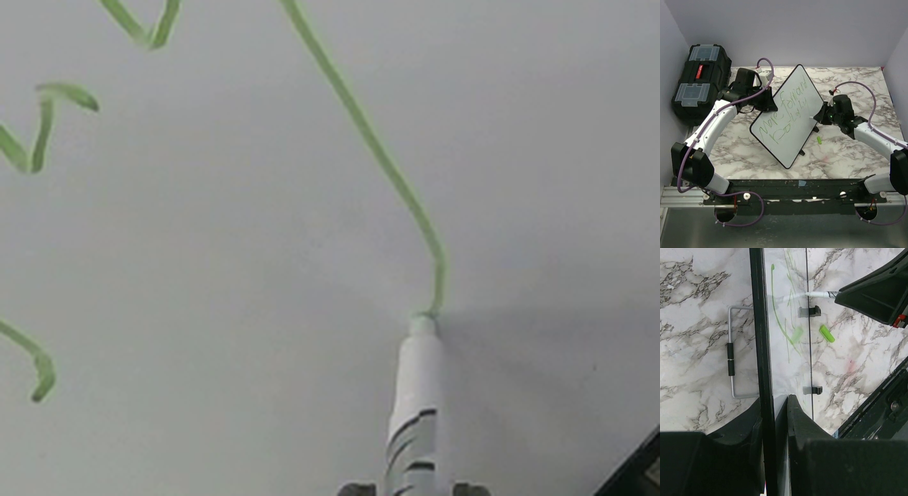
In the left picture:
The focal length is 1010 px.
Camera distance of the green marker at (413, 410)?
15.9 cm
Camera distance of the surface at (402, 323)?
19.1 cm
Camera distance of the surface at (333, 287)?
18.4 cm
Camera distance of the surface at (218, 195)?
17.2 cm
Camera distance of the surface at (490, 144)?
17.5 cm
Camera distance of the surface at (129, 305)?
18.0 cm
